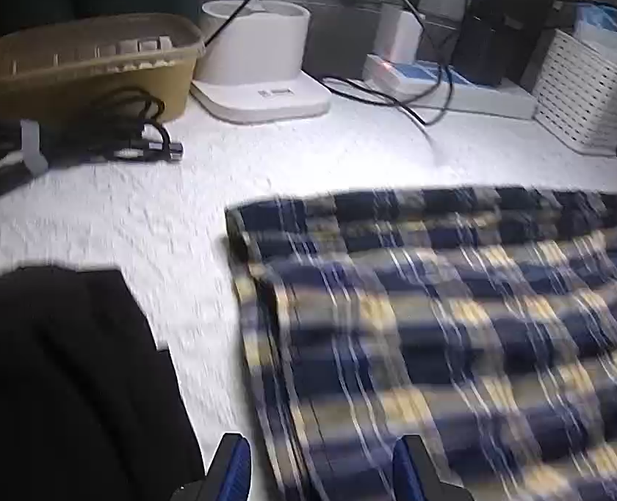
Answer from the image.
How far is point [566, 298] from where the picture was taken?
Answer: 21.9 cm.
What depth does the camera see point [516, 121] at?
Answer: 43.7 cm.
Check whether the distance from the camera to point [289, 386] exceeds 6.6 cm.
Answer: Yep.
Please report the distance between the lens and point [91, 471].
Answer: 11.6 cm.
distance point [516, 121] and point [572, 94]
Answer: 7.3 cm.
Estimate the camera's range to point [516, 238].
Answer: 24.4 cm.
